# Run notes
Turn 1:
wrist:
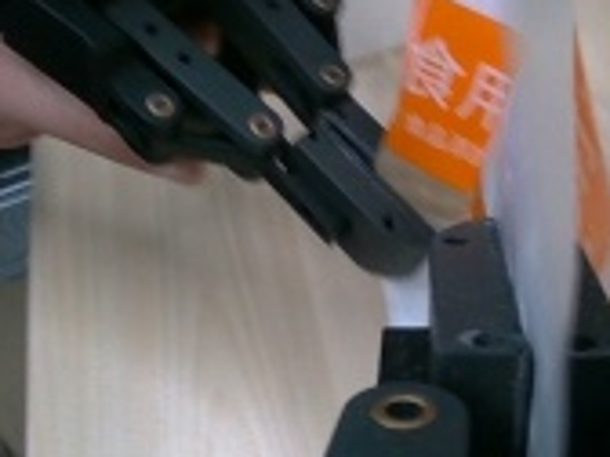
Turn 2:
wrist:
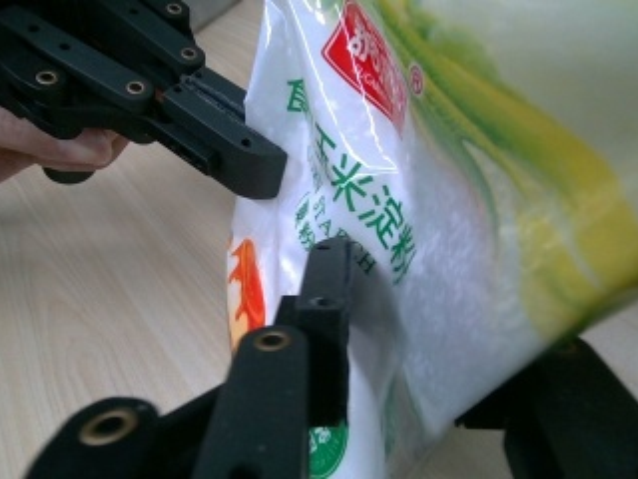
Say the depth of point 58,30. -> 0.143 metres.
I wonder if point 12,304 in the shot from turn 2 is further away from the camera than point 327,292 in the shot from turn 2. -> Yep.
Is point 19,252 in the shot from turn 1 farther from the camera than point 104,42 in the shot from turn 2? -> Yep.
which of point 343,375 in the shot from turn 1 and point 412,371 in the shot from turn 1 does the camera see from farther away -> Point 343,375 in the shot from turn 1.
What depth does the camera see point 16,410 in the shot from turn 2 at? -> 0.227 metres.
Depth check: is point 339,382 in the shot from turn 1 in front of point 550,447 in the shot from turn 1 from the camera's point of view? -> Nope.
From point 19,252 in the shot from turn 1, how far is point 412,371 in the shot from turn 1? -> 1.274 metres.
